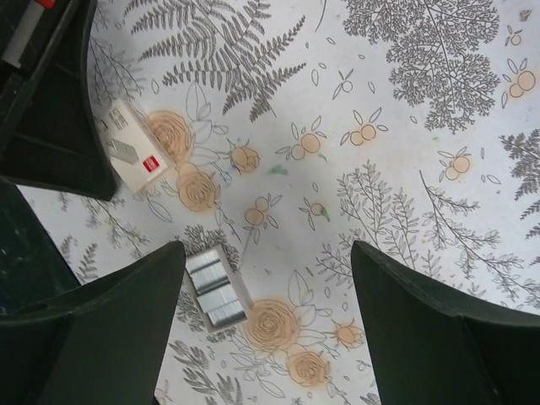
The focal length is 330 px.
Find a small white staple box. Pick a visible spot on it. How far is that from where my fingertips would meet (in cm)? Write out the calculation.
Where the fingertips would meet: at (267, 248), depth ≈ 14.9 cm
Small white staple box: at (139, 159), depth ≈ 21.1 cm
Forward = object depth - fingertip depth = 21.1 - 14.9 = 6.2 cm
Right of the fingertips ≈ -8.2 cm
Down from the fingertips ≈ -4.9 cm
Distance = sqrt(forward^2 + right^2 + down^2) = sqrt(6.2^2 + (-8.2)^2 + (-4.9)^2) = 11.4 cm
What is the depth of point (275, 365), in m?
0.24
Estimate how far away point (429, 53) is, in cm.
19.9
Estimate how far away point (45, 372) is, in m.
0.06
